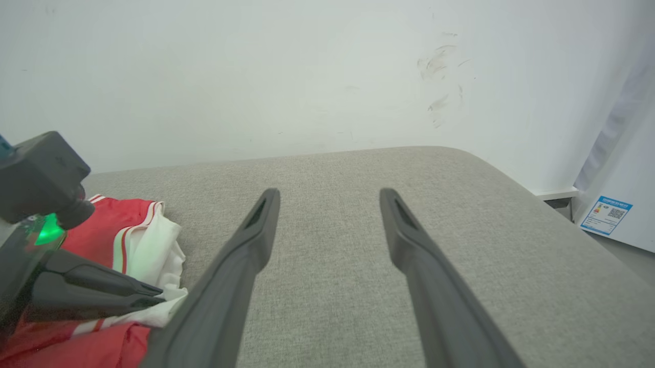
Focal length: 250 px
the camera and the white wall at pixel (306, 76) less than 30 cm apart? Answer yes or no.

no

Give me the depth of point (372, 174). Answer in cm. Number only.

34.7

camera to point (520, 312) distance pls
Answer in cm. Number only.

18.0

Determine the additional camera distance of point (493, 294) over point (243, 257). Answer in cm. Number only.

11.8

